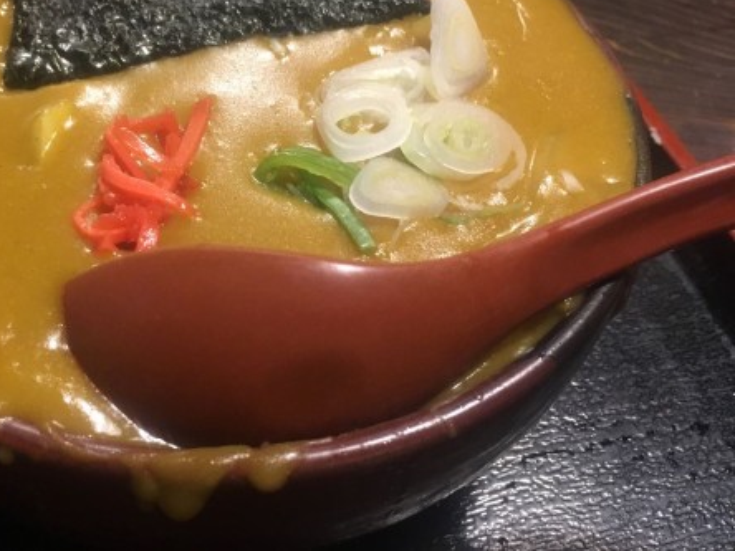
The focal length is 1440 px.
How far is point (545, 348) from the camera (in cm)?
28.4
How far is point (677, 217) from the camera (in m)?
0.294
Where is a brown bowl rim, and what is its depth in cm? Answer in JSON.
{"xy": [312, 452], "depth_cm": 26.7}
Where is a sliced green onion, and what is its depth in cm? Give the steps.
Pixel: (464, 143)
Edges: (411, 133), (525, 153)
Size in the image = √((525 − 411)² + (153 − 133)²) = 116 px
Real size ≈ 2.6 cm
Depth = focal length × real size ÷ size in the image = 1440 × 2.6 ÷ 116 = 32.3 cm
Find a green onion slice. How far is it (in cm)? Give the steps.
Pixel: (317, 186)
Edges: (275, 151), (374, 242)
Size in the image = √((374 − 275)² + (242 − 151)²) = 134 px
Real size ≈ 2.9 cm
Depth = focal length × real size ÷ size in the image = 1440 × 2.9 ÷ 134 = 31.2 cm
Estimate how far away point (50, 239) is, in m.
0.305
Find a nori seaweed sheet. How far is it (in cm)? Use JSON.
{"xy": [202, 0], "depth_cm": 36.0}
